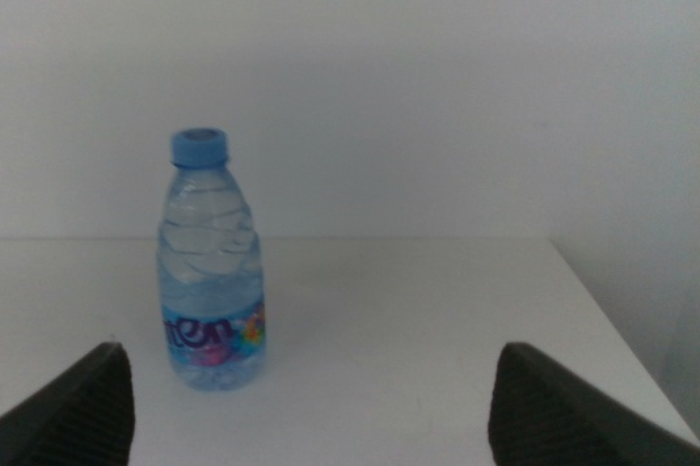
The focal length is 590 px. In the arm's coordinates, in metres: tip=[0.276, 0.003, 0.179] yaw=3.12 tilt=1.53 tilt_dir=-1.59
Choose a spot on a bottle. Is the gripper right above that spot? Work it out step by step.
Bottle: at (211, 262)
Spot straight below the gripper: below the image
Gap right in the image ≈ -0.050 m
Gap up in the image ≈ 0.213 m
Image right, in the arm's axes = (cos(yaw), sin(yaw)) = (cos(3.12), sin(3.12)) = (-1.000, 0.022)
Image up, in the arm's axes = (-sin(yaw), cos(yaw)) = (-0.022, -1.000)
Move = gap right · image right + gap up · image up = -0.050 · (-1.000, 0.022) + 0.213 · (-0.022, -1.000) = (0.045, -0.214) m
Target = tip + move = (0.276, 0.003) + (0.045, -0.214) = (0.321, -0.211) m
Distance to move = √(0.045² + (-0.214)²) = 0.219 m
Lined up (within 0.02 m)? 0.219 ≥ 0.02, so no
